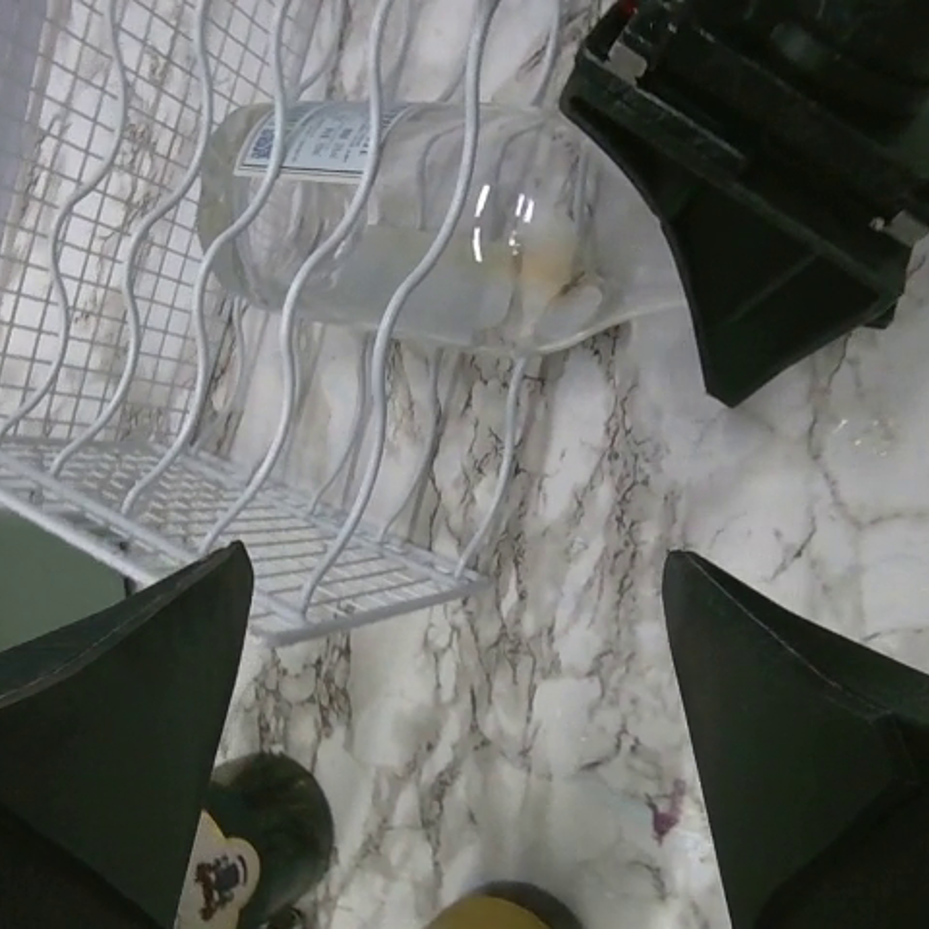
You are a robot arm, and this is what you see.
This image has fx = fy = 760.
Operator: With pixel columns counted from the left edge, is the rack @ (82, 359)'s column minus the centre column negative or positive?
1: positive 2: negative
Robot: 2
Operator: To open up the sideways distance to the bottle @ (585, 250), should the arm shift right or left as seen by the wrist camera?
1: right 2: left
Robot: 2
